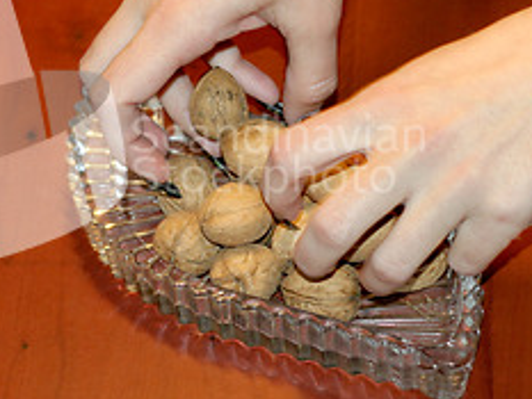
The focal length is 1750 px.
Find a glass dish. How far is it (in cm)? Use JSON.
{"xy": [357, 345], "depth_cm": 76.7}
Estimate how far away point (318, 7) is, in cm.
76.5
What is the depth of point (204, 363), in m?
0.805
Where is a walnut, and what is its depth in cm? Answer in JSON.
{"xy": [325, 292], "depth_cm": 76.3}
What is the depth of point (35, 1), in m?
0.935
